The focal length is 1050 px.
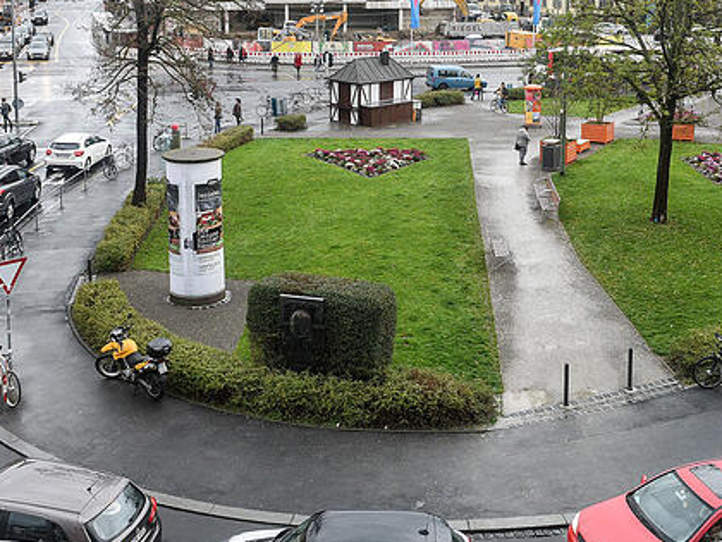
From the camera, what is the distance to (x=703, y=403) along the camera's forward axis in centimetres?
1786

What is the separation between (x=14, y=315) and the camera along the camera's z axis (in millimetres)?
24100

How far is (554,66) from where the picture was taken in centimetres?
2983

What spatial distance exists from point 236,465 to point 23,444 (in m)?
3.78

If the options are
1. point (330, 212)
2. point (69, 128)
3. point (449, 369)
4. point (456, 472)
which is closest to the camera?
point (456, 472)

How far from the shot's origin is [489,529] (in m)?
14.2

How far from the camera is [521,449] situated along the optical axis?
54.1 ft

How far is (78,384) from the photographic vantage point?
2006 cm

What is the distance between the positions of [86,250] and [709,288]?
16.6m

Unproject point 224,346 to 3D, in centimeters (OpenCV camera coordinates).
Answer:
(-271, 151, 2139)

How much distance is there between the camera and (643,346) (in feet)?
67.5

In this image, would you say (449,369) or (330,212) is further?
(330,212)

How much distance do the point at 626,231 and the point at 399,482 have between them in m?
15.6

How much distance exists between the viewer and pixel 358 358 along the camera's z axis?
59.2 feet

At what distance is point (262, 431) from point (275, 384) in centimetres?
88

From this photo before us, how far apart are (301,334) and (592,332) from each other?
6.73 metres

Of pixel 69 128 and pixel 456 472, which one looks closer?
pixel 456 472

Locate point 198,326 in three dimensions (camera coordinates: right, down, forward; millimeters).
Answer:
(-3407, 1163, 22672)

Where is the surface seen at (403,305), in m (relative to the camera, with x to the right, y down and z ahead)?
(0.94, 0.76, 23.17)

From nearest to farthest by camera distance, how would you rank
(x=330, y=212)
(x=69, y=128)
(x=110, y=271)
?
(x=110, y=271) < (x=330, y=212) < (x=69, y=128)

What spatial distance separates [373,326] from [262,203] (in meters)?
16.1

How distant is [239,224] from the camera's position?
3093cm

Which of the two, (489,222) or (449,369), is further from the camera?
(489,222)
